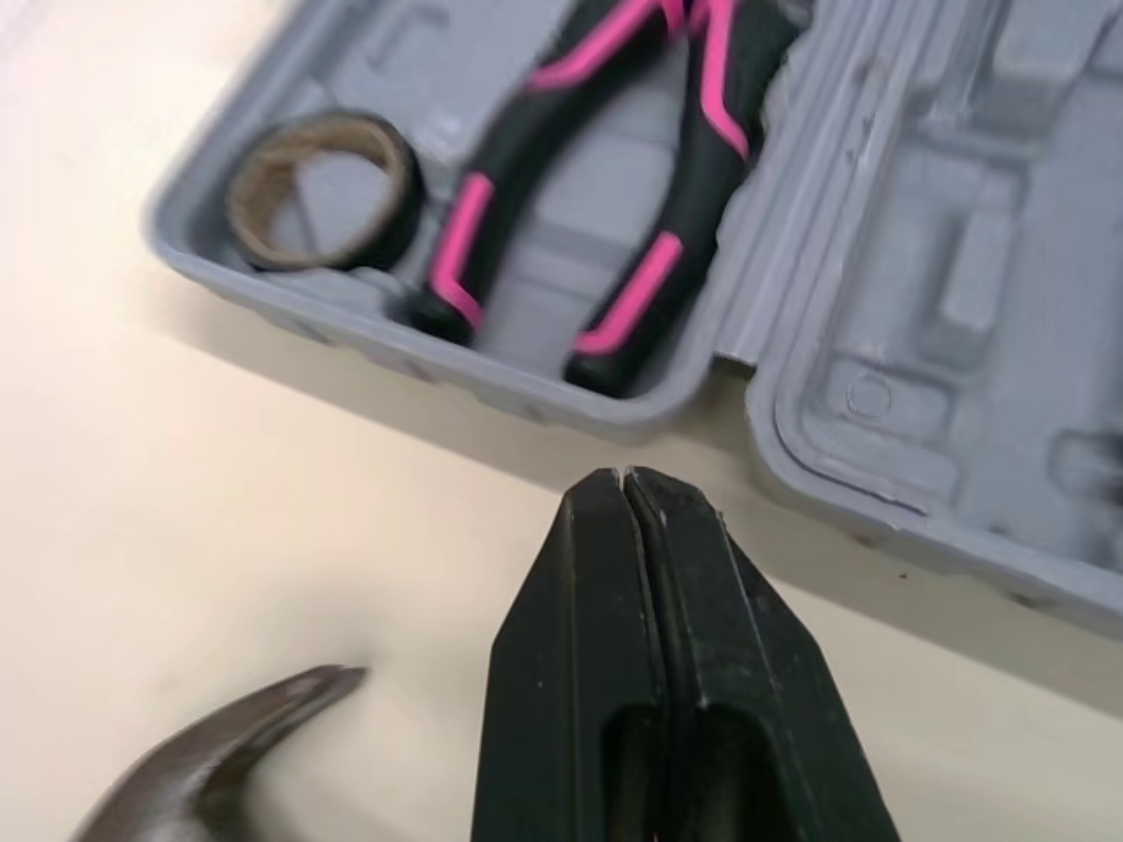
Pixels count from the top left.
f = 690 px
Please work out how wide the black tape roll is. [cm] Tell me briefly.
The black tape roll is roughly 4.4 cm across.
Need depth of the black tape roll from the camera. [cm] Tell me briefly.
The z-distance from the camera to the black tape roll is 15.0 cm.
